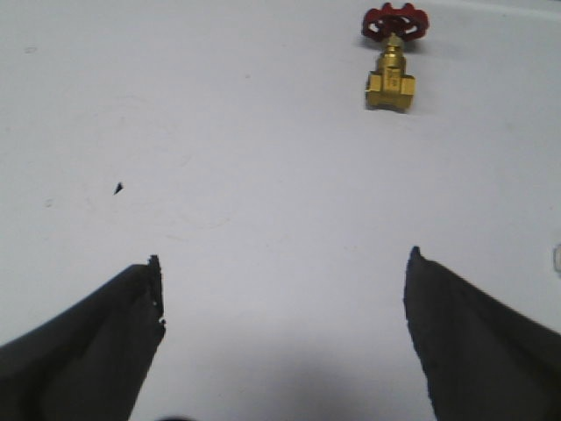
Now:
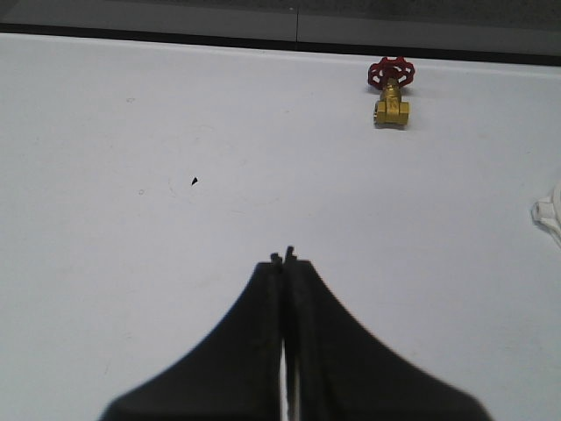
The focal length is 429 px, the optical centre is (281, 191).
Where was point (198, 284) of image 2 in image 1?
hidden
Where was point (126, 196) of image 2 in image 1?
[28, 209]
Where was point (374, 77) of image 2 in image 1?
[371, 25]
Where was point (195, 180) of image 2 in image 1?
[120, 186]
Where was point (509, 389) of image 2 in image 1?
out of view
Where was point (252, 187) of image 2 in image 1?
[195, 199]
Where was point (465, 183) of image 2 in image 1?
[473, 202]
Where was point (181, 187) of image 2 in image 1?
[101, 197]
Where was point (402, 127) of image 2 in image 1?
[403, 111]
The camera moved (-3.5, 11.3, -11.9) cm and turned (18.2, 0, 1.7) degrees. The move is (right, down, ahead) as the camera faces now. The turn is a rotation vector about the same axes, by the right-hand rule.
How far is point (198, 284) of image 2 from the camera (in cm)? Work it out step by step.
Match in image 1: hidden, so can't triangulate
Estimated depth ≈ 36.0 cm
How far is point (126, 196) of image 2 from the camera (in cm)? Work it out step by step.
Match in image 1: (28, 209)
Lens distortion: small
Without the rotation = (28, 209) rotated by (-18.2, 0, -1.7) degrees = (13, 361)
Shift in y = 361 − 196 = 165 px
Pixels from centre = 361 − 191 = 170 px
Depth = (focal length × move down − pixels from centre × move ahead) / shift = (429 × 11.3 − 170 × (-11.9)) / 165 = (4847.7 − (-2023)) / 165 = 6870.7 / 165 = 41.6 cm
